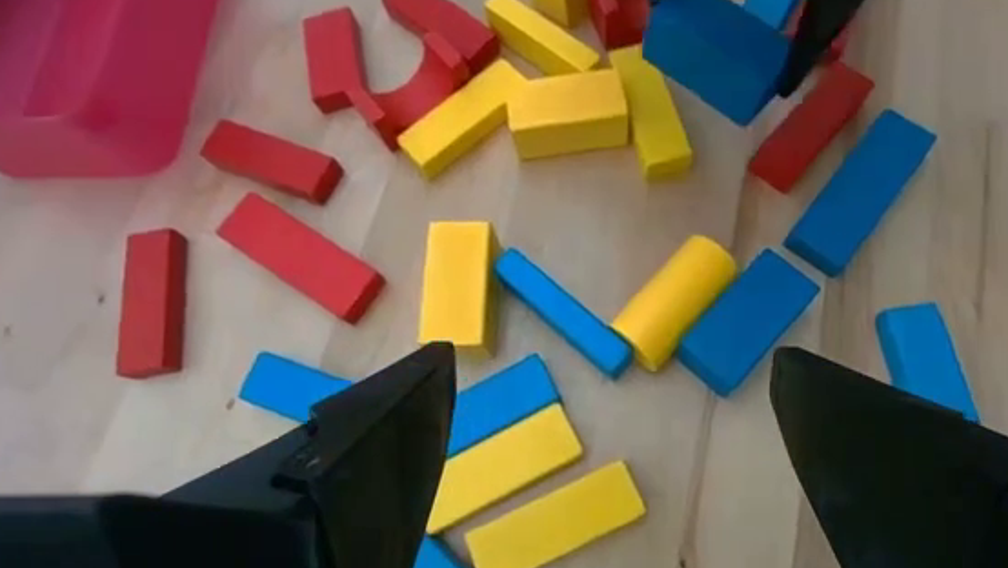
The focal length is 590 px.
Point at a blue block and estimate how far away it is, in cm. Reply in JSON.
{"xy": [839, 219], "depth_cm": 28.4}
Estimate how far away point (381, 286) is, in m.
0.304
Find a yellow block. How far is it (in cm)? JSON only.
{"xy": [594, 507], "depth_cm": 25.1}
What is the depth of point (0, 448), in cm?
29.3
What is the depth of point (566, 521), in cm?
25.0
